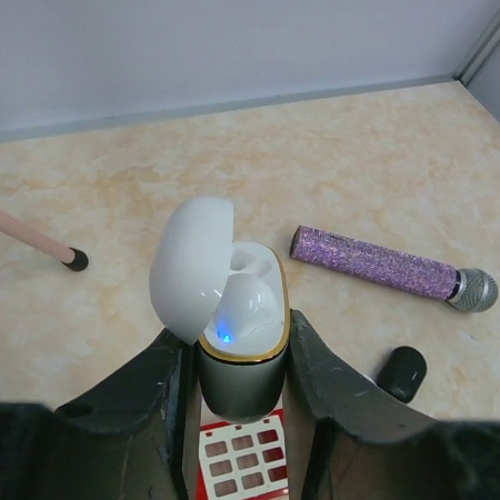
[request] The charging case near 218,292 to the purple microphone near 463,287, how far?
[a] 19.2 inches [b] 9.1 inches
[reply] [a]
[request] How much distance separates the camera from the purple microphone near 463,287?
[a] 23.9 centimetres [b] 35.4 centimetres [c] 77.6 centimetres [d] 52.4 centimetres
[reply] [d]
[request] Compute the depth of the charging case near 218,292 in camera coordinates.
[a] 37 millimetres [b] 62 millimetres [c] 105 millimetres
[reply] [c]
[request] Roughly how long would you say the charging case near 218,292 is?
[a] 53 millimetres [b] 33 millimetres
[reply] [a]
